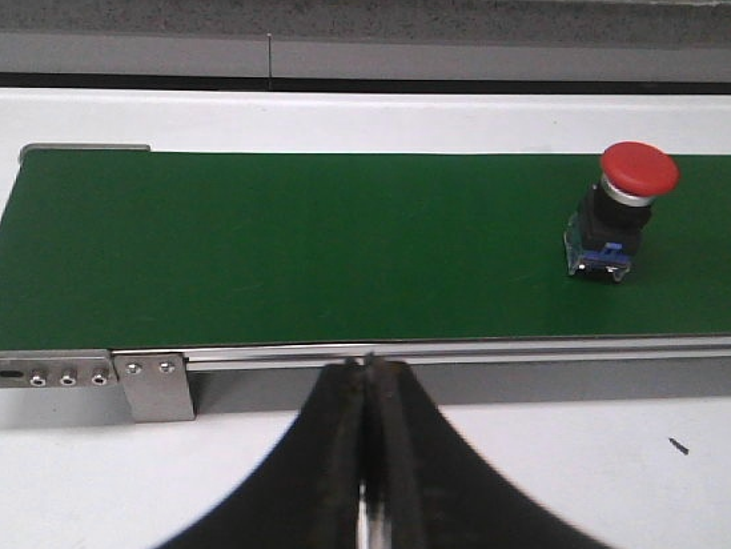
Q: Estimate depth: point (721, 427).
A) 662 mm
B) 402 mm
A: B)
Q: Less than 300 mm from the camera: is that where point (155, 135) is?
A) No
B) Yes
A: A)
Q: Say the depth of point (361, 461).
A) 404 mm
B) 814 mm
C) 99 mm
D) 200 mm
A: C)
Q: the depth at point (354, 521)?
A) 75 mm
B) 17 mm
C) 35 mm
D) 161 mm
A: A)
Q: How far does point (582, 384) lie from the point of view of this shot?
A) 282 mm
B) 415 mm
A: B)
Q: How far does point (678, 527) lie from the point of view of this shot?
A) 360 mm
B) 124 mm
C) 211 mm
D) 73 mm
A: A)
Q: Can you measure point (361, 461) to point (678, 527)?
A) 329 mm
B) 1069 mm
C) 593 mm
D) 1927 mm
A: A)
